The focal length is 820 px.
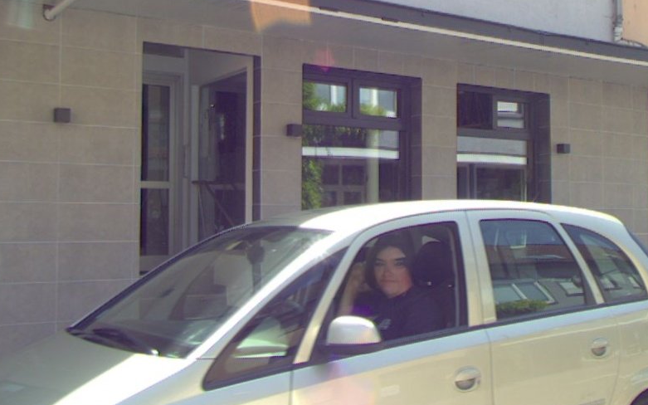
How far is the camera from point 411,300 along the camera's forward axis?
4.24m

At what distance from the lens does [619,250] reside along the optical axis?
4.47 m

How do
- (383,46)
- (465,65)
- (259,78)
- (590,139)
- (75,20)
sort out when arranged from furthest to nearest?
(590,139), (465,65), (383,46), (259,78), (75,20)

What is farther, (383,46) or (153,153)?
(153,153)

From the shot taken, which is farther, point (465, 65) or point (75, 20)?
point (465, 65)

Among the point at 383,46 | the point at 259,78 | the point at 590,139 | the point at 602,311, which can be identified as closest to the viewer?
the point at 602,311

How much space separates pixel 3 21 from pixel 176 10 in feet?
4.57

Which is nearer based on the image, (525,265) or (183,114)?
(525,265)

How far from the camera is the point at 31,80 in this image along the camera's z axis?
640 centimetres

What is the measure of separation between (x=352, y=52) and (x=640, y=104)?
4543 millimetres

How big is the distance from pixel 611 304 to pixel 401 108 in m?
4.57

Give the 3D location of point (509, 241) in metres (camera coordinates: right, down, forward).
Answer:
(0.94, 0.19, 4.15)

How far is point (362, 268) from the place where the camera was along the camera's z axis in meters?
3.44

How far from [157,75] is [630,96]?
588cm

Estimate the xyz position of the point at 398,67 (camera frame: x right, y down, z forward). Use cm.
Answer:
(76, -132, 827)

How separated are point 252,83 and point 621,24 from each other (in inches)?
210

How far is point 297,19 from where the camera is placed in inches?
301

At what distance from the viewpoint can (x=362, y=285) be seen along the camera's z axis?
3.46 meters

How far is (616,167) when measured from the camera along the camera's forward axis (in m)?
10.1

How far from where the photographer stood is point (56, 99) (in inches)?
255

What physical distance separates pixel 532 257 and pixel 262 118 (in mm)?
3996

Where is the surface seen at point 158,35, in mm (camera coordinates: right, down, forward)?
(-1410, -1369, 6958)

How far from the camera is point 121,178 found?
674 cm
